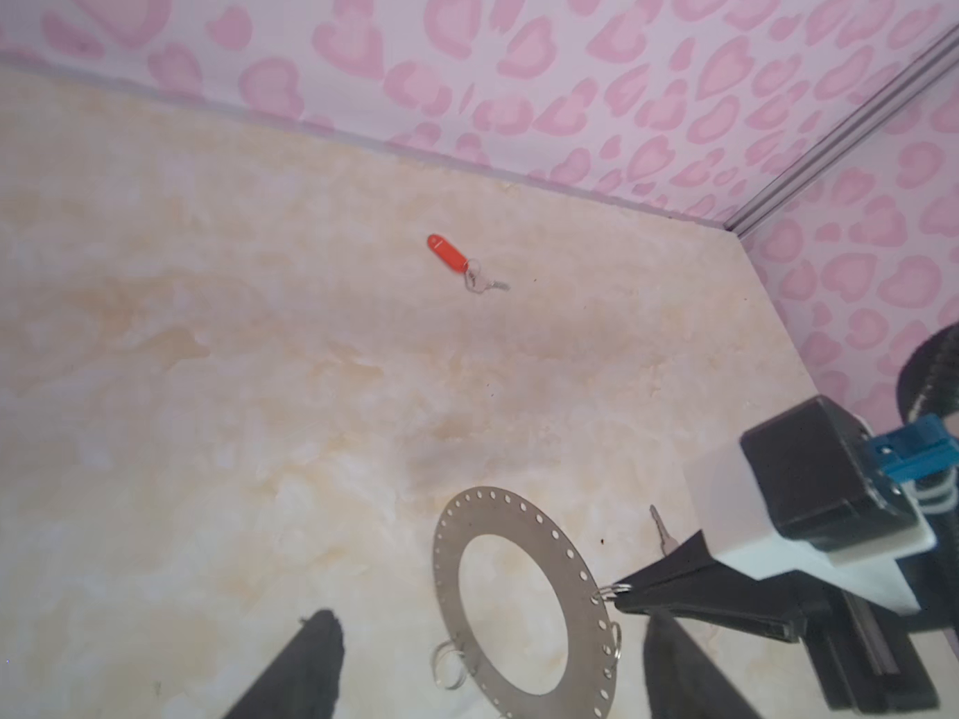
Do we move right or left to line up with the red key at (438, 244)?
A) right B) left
B
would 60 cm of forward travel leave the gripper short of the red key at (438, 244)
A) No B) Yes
A
